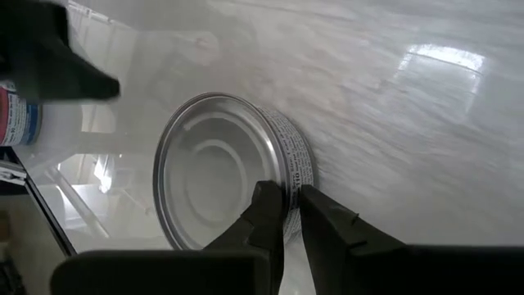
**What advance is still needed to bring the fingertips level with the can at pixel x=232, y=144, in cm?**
1.2 cm more.

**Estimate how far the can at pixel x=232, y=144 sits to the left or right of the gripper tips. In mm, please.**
Best guess: 25 mm left.

